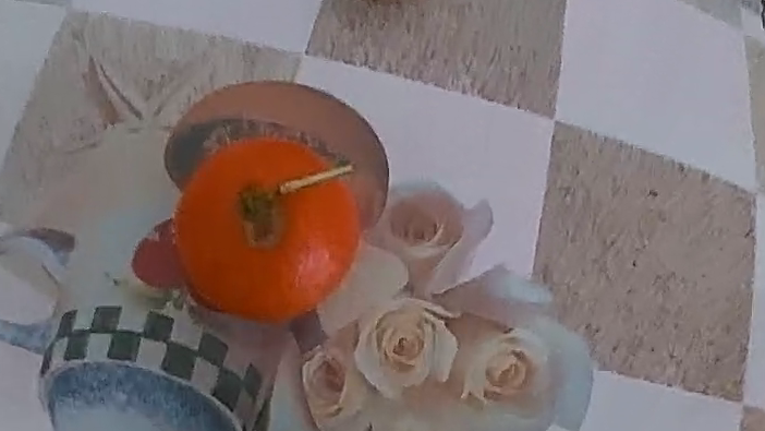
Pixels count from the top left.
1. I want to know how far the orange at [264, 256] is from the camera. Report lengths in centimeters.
12
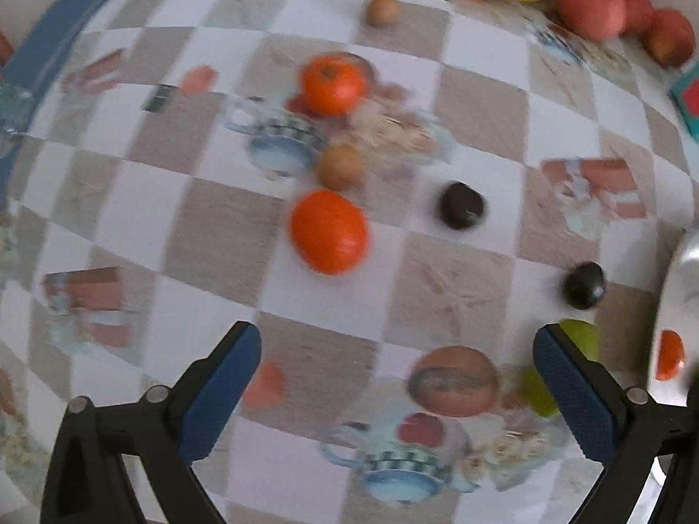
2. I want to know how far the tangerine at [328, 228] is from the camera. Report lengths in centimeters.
14
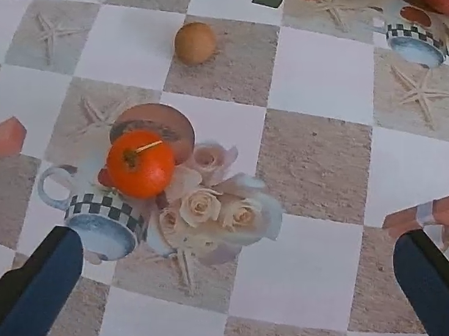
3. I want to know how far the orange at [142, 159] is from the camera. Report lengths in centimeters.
19
